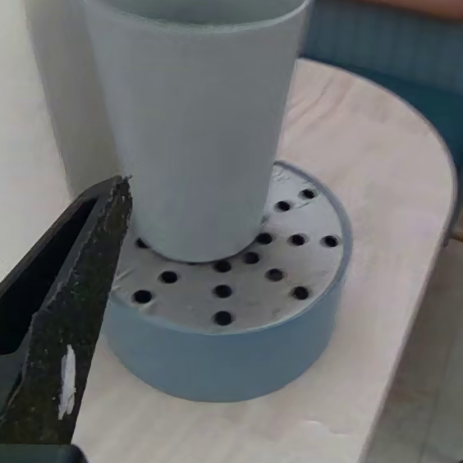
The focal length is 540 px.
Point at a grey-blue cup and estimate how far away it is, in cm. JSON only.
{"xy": [194, 5], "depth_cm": 21.2}
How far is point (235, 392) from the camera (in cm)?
23.6
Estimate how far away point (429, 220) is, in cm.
33.3
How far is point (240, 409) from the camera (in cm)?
24.1
